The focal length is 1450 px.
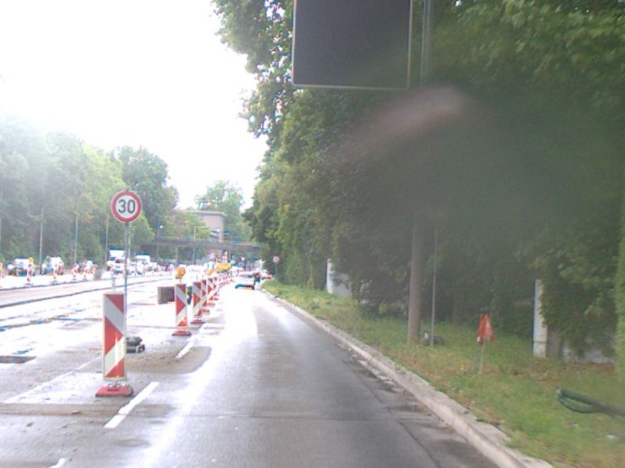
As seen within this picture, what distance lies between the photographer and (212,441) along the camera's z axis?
13324 mm

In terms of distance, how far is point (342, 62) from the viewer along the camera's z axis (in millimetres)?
29312

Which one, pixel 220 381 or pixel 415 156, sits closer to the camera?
pixel 220 381

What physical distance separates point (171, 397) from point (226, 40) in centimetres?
2085

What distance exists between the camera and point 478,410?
15.1 meters

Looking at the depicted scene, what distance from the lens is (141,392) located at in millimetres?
18407

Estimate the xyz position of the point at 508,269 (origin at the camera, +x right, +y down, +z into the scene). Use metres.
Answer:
(4.19, 0.72, 30.92)

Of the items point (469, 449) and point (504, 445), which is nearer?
point (504, 445)

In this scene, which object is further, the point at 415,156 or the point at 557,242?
the point at 415,156

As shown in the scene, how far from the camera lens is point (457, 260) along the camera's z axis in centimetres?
3650

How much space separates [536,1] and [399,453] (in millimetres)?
10516

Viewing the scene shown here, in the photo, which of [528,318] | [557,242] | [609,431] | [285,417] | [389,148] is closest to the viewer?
[609,431]

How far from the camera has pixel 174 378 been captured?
830 inches

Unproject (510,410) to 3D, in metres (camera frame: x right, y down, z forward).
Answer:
(1.97, 1.67, 14.39)

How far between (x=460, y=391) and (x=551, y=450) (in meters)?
6.39

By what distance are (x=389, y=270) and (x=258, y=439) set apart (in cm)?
2819

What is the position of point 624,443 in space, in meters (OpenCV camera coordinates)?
(2.61, 1.67, 12.07)

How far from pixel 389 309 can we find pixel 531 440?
30328 mm

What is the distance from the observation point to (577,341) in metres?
26.0

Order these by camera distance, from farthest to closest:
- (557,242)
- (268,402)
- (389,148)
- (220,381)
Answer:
(389,148), (557,242), (220,381), (268,402)

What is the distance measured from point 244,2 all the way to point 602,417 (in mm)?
23548

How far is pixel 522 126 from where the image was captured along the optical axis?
22.9m

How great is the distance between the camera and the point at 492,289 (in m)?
35.9
